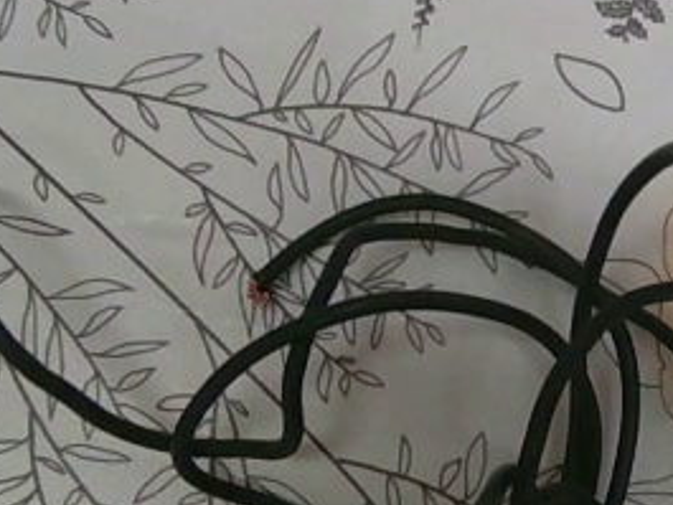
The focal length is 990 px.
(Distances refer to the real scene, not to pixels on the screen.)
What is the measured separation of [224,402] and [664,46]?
0.205ft

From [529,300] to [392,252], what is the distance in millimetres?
16

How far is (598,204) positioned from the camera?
106 mm

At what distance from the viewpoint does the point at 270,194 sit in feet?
0.360

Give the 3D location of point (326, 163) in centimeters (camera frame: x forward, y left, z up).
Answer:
(11.0, 0.1, 1.0)

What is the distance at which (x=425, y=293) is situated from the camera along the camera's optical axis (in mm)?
105

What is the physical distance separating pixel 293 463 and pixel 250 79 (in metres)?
0.042

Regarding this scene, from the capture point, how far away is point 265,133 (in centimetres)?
11.1

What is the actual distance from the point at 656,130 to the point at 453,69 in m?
0.024

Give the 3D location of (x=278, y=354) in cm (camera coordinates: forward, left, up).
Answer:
(10.6, 0.6, -1.1)

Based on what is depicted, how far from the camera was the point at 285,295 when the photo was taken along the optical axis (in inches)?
4.24

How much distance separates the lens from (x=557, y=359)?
103mm

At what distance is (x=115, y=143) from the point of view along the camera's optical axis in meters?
0.112

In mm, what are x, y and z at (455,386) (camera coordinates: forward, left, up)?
(104, -13, -14)

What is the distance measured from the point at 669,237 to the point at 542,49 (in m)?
0.025

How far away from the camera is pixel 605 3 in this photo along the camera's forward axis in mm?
110

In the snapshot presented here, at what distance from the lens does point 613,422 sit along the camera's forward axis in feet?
0.335
